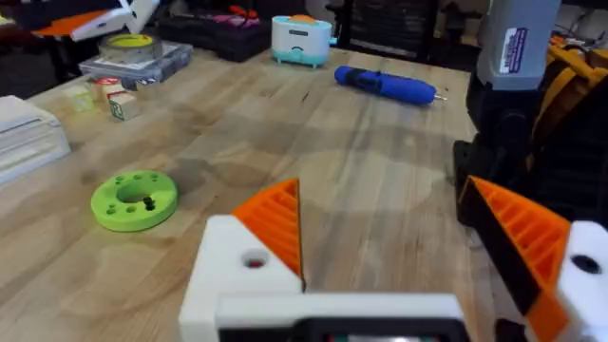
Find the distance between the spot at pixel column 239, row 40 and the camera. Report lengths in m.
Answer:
about 0.753 meters
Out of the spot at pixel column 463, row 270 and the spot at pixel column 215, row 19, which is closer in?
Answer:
the spot at pixel column 463, row 270
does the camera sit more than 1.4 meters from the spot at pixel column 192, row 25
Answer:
no
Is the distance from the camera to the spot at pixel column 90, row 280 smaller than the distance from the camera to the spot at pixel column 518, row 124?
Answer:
yes
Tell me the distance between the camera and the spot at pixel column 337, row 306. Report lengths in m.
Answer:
about 0.105 meters
